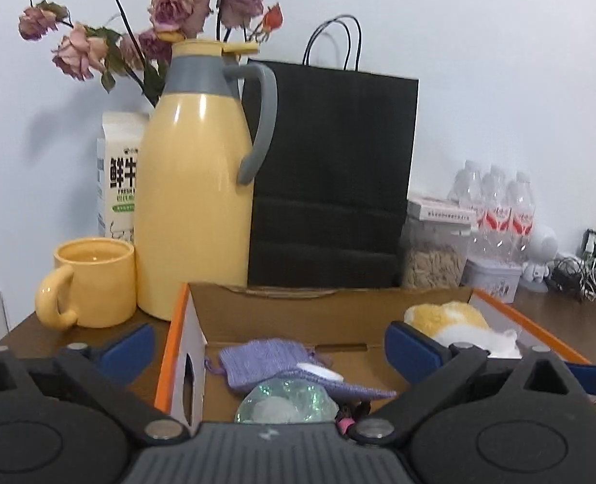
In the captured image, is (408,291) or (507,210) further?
(507,210)

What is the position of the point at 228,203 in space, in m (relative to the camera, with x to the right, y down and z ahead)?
(-0.072, -0.040, 0.368)

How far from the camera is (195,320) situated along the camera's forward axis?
315 millimetres

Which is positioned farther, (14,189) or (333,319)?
(14,189)

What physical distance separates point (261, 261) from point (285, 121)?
0.202 meters

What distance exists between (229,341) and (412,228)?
0.317m

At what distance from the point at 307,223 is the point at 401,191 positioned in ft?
0.476

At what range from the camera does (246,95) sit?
475mm

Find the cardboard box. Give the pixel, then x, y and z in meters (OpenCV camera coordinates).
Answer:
(176, 348), at (-0.078, 0.069, 0.216)

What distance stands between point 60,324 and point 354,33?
613mm

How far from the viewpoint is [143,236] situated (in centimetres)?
36.7

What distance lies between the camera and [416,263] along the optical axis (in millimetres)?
528

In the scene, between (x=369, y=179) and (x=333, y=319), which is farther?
(x=369, y=179)

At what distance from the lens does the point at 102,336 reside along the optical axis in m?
0.325

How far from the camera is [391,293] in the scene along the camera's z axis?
1.198 feet

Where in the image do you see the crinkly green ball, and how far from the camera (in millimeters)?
(285, 405), 201 millimeters

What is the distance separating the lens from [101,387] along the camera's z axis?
2.72 inches

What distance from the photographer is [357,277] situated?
1.749ft

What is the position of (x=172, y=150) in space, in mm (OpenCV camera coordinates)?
(-125, -92, 339)
